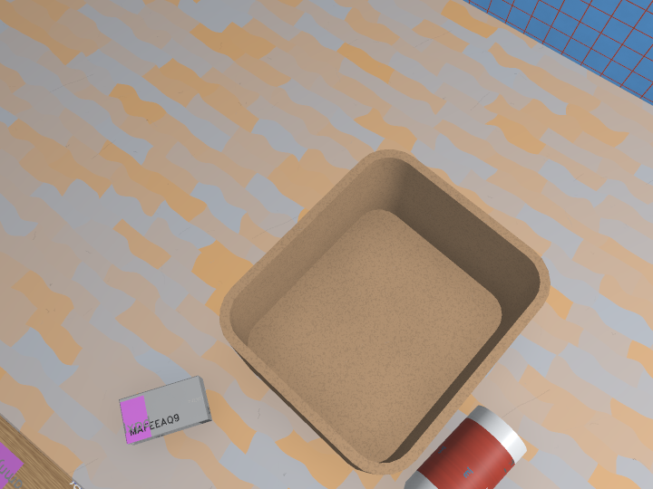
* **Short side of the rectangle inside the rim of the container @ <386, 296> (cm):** 17
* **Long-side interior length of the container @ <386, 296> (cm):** 20
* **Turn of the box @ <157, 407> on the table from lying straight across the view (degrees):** 17
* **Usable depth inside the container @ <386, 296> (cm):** 11
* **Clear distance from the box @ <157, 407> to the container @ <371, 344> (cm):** 4
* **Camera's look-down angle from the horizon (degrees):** 70
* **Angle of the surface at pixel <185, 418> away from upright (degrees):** 90
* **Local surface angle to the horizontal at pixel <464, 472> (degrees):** 4
